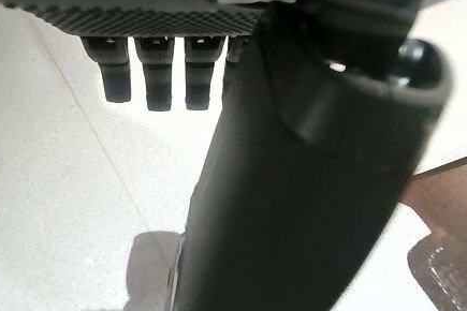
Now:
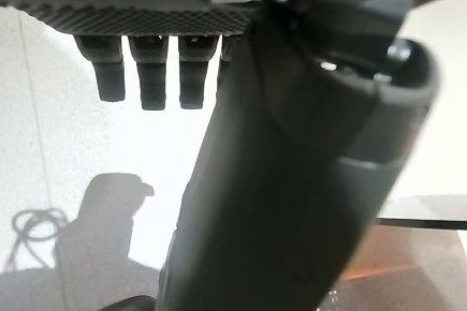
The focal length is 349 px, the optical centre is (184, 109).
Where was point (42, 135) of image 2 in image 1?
[127, 187]
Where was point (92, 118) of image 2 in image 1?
[164, 159]
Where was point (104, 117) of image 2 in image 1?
[173, 155]
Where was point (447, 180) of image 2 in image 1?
out of view
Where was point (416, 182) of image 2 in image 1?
out of view
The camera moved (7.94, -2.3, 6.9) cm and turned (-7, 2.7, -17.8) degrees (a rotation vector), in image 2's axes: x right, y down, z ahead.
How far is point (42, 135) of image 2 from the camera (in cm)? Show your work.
In image 1: (127, 187)
Lens distortion: small
Without the rotation = (127, 187) rotated by (7, -2.7, 17.8) degrees = (97, 121)
Parallax in x = 97 − 42 = 55 px
Pixels from centre = 97 − 184 = -87 px
Depth = (focal length × move right − pixels from centre × move ahead) / parallax = (349 × 7.94 − (-87) × 6.9) / 55 = (2771.06 − (-600.3)) / 55 = 3371.36 / 55 = 61.3 cm
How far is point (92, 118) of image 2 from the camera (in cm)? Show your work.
In image 1: (164, 159)
Lens distortion: small
Without the rotation = (164, 159) rotated by (7, -2.7, 17.8) degrees = (140, 106)
Parallax in x = 140 − 92 = 48 px
Pixels from centre = 140 − 184 = -44 px
Depth = (focal length × move right − pixels from centre × move ahead) / parallax = (349 × 7.94 − (-44) × 6.9) / 48 = (2771.06 − (-303.6)) / 48 = 3074.66 / 48 = 64.1 cm
